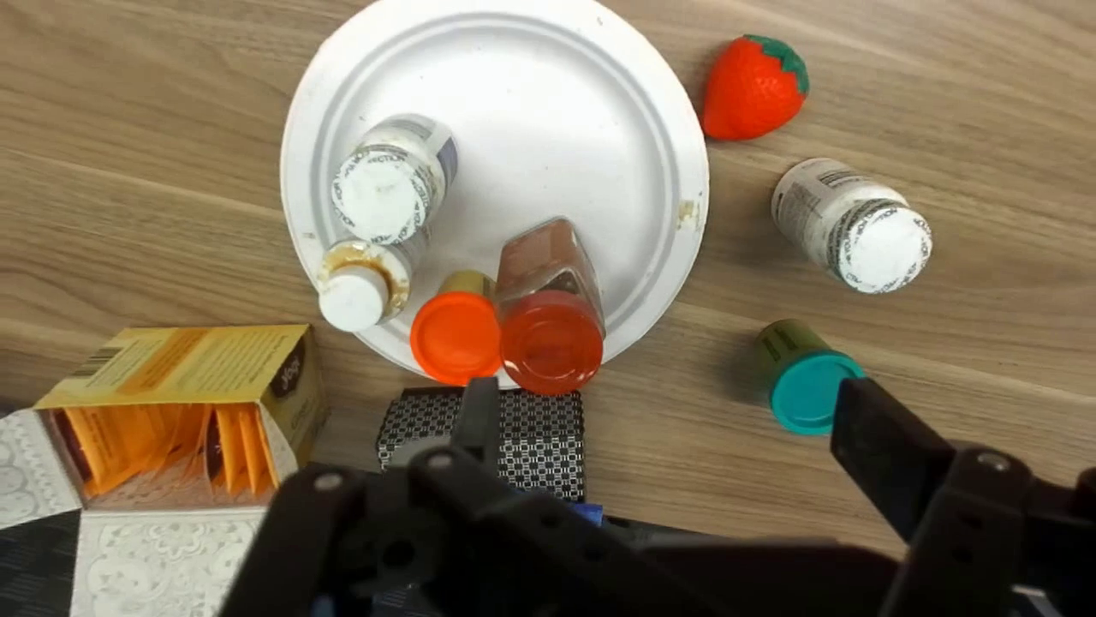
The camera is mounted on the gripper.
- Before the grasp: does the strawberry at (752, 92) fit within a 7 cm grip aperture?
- yes
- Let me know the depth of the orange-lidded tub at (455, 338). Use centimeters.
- The orange-lidded tub at (455, 338) sits about 31.9 cm away.
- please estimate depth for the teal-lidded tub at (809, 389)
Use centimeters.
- The teal-lidded tub at (809, 389) sits about 33.8 cm away.
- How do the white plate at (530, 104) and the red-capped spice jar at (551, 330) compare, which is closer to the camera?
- the red-capped spice jar
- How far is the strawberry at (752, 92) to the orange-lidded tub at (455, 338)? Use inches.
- approx 7.2 in
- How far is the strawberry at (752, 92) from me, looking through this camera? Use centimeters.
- Estimated at 28.2 cm.
